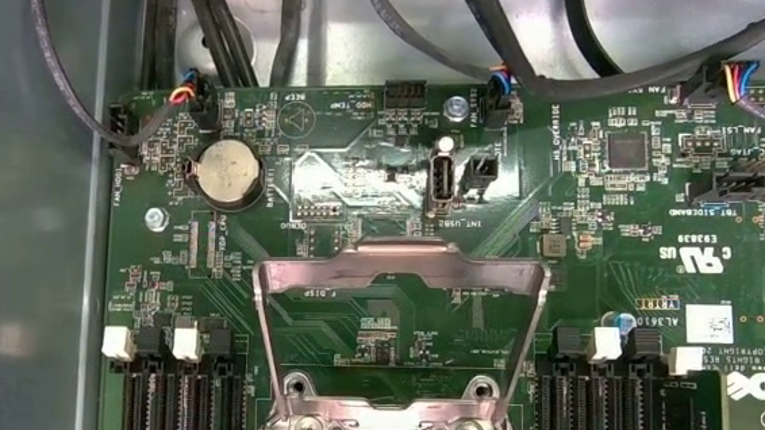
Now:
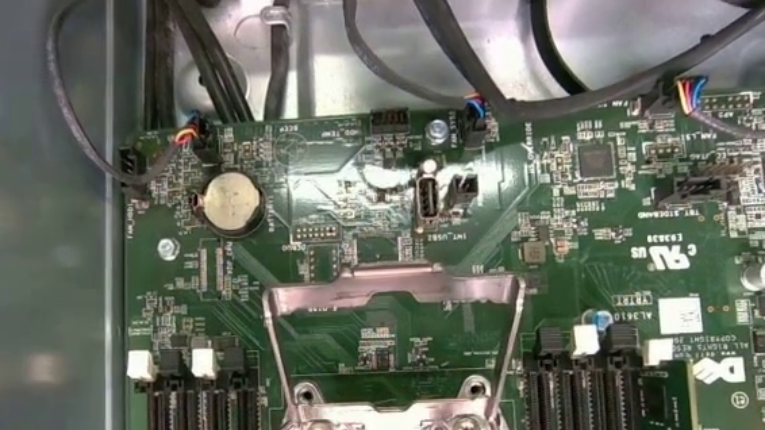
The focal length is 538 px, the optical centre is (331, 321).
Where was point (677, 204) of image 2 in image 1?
[713, 203]
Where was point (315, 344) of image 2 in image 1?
[310, 331]
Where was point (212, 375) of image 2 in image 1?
[195, 358]
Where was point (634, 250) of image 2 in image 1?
[663, 250]
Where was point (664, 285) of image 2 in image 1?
[693, 290]
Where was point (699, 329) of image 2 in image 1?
[729, 340]
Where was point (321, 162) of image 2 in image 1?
[328, 136]
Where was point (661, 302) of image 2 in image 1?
[689, 308]
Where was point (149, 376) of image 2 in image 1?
[126, 355]
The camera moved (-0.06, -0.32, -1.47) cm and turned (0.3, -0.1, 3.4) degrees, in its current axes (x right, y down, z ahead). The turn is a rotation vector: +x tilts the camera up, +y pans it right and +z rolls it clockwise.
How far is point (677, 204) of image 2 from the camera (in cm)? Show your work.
In image 1: (713, 203)
Lens distortion: small
Without the rotation = (713, 203) rotated by (-0.3, 0.1, -3.4) degrees = (706, 183)
Shift in x = 706 - 677 = 29 px
Pixels from centre = 706 - 331 = 375 px
Depth = (focal length × move right - pixels from centre × move ahead) / shift = (538 × (-0.06) - 375 × (-1.47)) / 29 = (-32.28 - (-551.25)) / 29 = 518.97 / 29 = 17.9 cm
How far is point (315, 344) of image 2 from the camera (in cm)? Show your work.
In image 1: (310, 331)
Lens distortion: small
Without the rotation = (310, 331) rotated by (-0.3, 0.1, -3.4) degrees = (312, 335)
Shift in y = 335 - 344 = -9 px, too small to triangulate
Estimated depth ≈ 18.0 cm
